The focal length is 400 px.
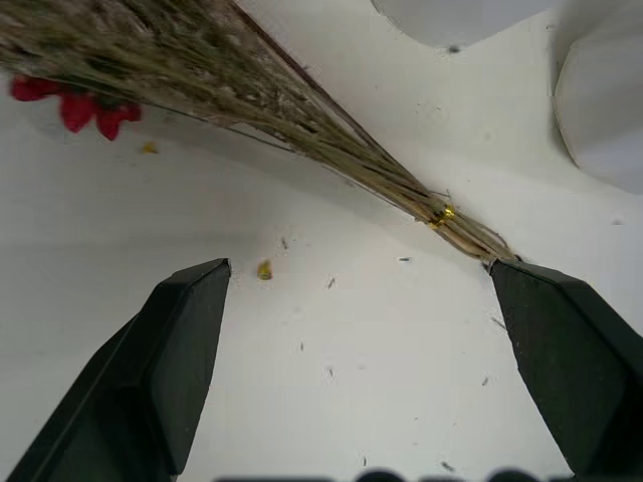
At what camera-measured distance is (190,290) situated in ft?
0.255

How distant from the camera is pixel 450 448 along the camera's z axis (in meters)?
0.177

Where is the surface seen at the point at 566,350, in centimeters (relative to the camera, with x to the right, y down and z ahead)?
(4.6, 2.0, 7.4)

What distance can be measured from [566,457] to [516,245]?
0.386 feet

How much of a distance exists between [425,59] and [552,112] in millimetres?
65

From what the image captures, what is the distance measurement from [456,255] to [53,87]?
0.157 meters

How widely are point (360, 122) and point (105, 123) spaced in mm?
88

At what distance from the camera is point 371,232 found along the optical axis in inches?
6.21

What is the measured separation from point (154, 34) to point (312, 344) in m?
0.118

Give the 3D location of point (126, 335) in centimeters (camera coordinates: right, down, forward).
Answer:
(-3.3, 1.6, 6.7)

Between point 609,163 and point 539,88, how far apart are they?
4.3 cm

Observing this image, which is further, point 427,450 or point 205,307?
point 427,450

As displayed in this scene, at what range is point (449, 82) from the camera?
0.160m

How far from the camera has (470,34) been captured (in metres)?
0.142

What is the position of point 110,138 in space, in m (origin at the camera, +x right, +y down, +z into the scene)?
(-0.069, -0.035, 0.129)

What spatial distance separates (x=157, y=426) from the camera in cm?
6.3

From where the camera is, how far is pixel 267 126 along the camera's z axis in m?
0.133

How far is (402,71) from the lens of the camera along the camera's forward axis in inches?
6.07

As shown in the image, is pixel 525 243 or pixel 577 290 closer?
pixel 577 290

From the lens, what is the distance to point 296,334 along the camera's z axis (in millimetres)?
154

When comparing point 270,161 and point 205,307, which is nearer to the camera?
point 205,307
